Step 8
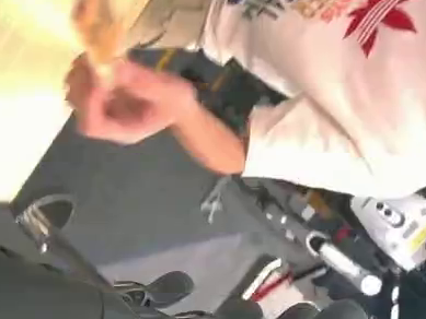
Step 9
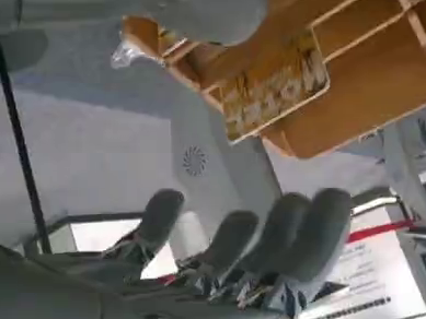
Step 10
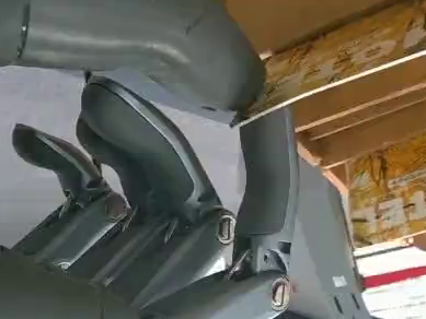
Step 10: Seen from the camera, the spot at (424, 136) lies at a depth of seventeen centimetres.
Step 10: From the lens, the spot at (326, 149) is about nineteen centimetres away.
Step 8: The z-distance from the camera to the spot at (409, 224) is one hundred eighty-two centimetres.
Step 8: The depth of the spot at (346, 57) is seventy-four centimetres.
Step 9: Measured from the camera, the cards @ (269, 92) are twenty-two centimetres away.
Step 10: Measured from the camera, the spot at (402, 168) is seventeen centimetres away.
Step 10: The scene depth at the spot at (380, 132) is seventeen centimetres.
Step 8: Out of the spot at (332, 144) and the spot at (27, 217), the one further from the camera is the spot at (27, 217).
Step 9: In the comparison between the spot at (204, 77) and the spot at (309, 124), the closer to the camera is the spot at (204, 77).
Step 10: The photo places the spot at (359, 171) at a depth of eighteen centimetres.
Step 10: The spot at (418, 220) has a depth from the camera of fifteen centimetres.
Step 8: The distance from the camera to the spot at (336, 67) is seventy-five centimetres.
